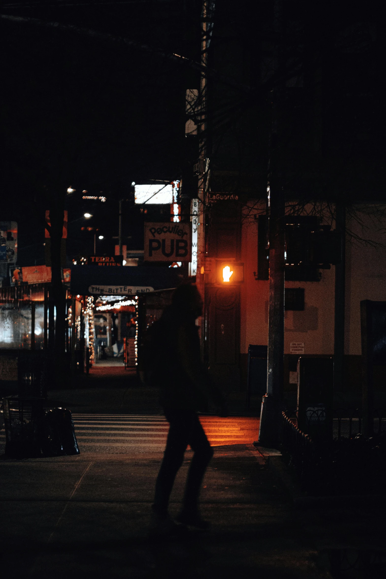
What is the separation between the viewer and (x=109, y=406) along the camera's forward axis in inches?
662

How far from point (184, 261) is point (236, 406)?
244 inches

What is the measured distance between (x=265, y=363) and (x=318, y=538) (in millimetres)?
10861

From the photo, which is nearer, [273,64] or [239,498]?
[239,498]

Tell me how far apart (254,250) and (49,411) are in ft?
38.3

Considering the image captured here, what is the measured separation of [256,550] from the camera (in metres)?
5.02

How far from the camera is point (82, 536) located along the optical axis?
5285mm

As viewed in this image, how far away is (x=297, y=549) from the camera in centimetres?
507

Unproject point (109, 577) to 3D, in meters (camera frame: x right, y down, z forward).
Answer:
(-0.57, 1.97, 4.46)

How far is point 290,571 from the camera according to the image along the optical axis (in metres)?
4.63

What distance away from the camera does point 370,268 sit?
19938 millimetres

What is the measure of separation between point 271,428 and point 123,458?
2.39 metres

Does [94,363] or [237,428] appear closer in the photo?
[237,428]

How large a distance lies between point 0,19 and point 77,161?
11.7 m

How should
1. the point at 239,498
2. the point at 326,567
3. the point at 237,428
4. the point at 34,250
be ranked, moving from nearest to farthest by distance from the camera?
the point at 326,567 → the point at 239,498 → the point at 237,428 → the point at 34,250

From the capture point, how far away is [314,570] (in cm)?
468

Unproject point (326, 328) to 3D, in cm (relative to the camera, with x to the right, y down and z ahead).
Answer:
(411, 121, 1998)

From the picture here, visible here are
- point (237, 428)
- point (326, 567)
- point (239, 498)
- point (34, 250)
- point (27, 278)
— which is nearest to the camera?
point (326, 567)

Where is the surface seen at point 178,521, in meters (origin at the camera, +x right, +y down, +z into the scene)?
(-0.12, 1.97, 5.53)

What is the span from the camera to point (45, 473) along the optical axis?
762cm

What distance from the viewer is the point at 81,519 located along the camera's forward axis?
5.73 m

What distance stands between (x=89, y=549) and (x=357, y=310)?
16.2 meters

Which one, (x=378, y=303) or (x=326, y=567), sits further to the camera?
(x=378, y=303)
